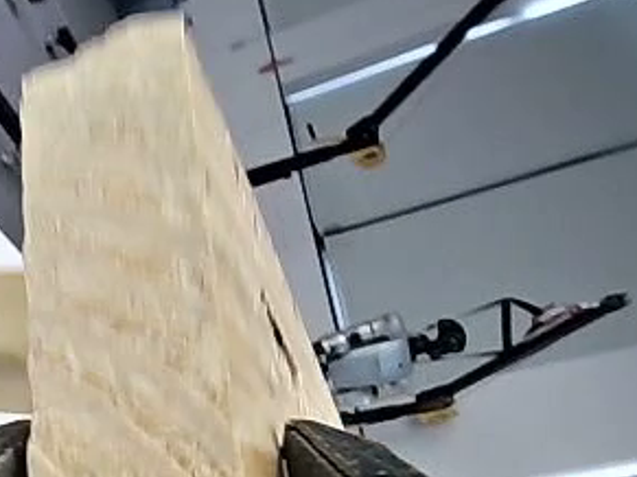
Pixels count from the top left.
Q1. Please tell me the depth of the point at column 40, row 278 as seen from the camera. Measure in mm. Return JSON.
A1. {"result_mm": 92}

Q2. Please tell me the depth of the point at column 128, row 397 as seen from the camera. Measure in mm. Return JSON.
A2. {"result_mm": 81}

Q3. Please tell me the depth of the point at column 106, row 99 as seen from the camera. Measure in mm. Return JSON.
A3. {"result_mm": 108}

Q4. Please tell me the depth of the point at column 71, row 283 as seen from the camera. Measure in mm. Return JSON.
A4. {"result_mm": 91}

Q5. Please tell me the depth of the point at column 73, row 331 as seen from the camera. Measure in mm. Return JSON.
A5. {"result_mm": 87}

